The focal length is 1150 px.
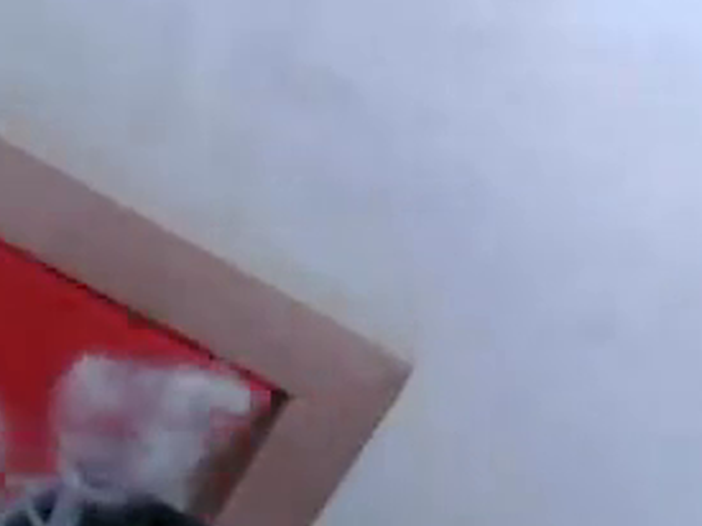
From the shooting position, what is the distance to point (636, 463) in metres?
0.132

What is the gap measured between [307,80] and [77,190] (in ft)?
0.084

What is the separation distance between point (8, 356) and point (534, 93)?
59mm

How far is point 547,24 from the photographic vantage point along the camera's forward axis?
0.119 m

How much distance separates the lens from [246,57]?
0.383ft

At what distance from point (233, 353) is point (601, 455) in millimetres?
43

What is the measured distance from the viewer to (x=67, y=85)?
0.115 metres

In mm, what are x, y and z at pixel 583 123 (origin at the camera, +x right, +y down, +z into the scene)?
(23, -14, 122)

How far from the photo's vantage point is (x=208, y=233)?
121mm

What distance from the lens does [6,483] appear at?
11.7cm

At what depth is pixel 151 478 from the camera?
12.0cm

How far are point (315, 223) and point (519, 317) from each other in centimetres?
2.4

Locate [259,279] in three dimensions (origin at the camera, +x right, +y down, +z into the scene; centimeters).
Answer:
(-0.9, 0.2, 11.7)

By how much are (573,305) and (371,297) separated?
2.1 cm

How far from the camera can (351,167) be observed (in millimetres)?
121

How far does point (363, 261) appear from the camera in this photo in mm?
123

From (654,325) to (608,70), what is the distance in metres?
0.027

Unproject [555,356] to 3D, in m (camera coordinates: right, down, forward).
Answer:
(0.021, 0.010, 0.128)
